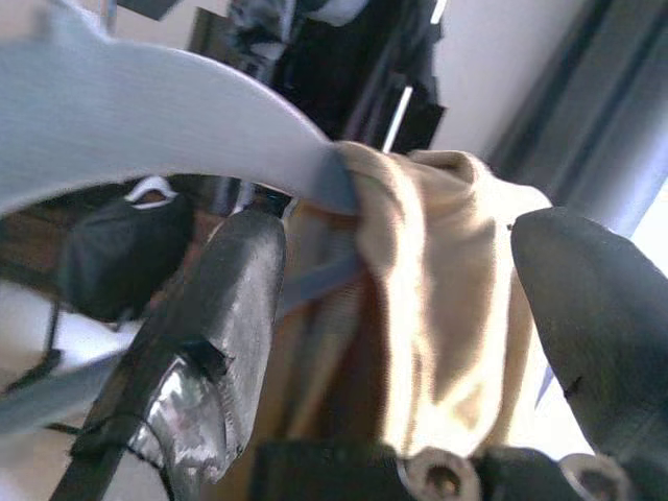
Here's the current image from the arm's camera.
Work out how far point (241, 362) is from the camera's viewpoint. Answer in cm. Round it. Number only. 6
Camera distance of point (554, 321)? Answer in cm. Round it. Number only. 8
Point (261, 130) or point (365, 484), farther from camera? point (261, 130)
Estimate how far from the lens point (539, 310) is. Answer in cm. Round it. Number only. 9
